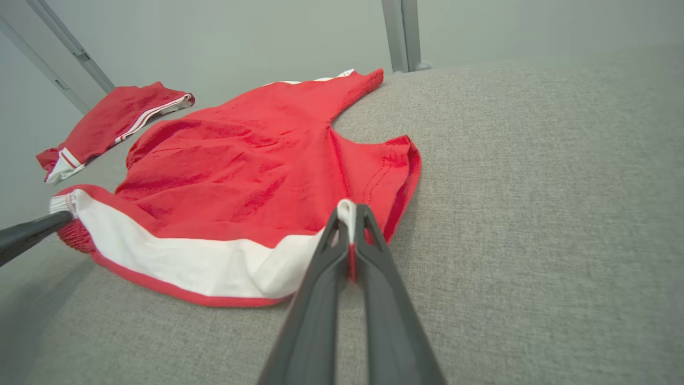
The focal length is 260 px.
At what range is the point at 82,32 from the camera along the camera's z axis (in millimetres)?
732

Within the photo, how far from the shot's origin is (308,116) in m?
0.249

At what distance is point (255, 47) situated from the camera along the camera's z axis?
650 mm

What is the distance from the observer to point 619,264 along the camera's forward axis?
0.360ft

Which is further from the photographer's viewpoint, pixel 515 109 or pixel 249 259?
pixel 515 109

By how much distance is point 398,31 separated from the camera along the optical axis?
55.3 centimetres

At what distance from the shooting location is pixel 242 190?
0.195 m

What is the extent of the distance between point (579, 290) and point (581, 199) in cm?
5.3

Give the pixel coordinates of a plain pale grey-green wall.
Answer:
(240, 43)

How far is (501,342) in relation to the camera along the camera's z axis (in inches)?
4.12

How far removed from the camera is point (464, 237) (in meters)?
0.138

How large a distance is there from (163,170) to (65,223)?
0.254 ft

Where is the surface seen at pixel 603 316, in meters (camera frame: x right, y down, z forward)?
(0.106, 0.051, 0.100)

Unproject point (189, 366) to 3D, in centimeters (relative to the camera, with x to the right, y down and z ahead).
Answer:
(-8.0, 9.3, 13.5)

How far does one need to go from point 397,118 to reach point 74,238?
27.5cm

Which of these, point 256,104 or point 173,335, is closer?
point 173,335

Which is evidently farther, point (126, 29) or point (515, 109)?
point (126, 29)

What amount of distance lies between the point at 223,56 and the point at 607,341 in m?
0.837
